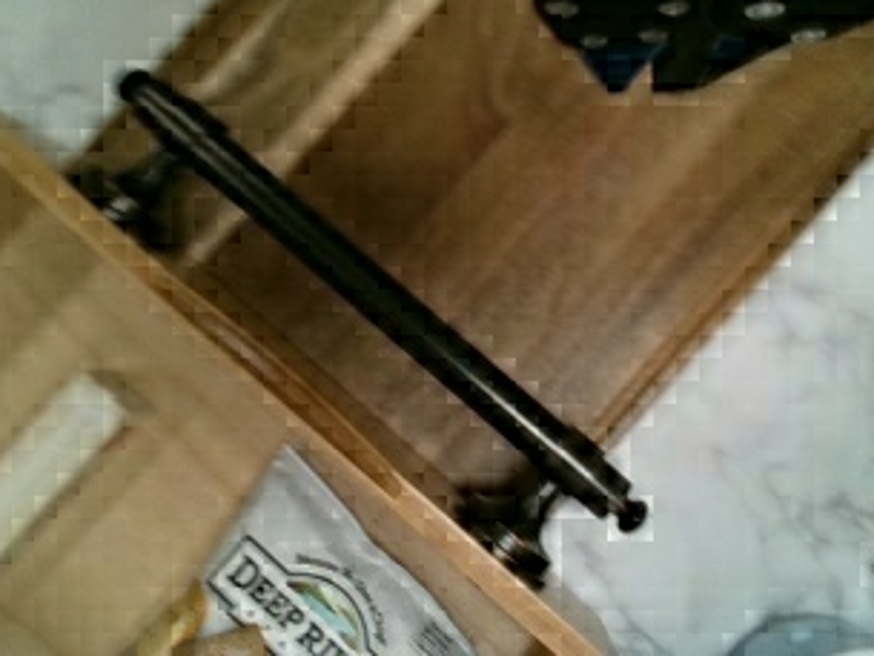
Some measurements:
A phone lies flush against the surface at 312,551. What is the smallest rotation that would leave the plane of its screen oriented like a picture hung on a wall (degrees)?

About 66°.

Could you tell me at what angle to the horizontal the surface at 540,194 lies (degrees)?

About 1°.

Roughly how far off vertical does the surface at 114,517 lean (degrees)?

About 90°.

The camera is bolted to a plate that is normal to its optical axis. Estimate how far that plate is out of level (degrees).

About 5°.

